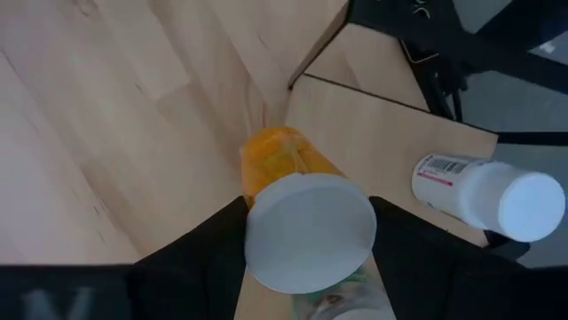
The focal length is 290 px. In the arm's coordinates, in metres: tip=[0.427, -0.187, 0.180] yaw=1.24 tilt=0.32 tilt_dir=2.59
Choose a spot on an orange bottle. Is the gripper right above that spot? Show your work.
Orange bottle: at (287, 171)
Going straight down, the gripper lands at: (312, 212)
Error right in the picture ≈ -0.010 m
Error up in the picture ≈ 0.016 m
Picture right, in the arm's axes = (cos(yaw), sin(yaw)) = (cos(1.24), sin(1.24)) = (0.325, 0.946)
Picture up, in the arm's axes = (-sin(yaw), cos(yaw)) = (-0.946, 0.325)
Move = error right · picture right + error up · picture up = -0.010 · (0.325, 0.946) + 0.016 · (-0.946, 0.325) = (-0.018, -0.004) m
Target = tip + move = (0.427, -0.187) + (-0.018, -0.004) = (0.409, -0.191) m
Distance to move = √((-0.018)² + (-0.004)²) = 0.018 m
Lined up (within 0.02 m)? 0.018 < 0.02, so yes
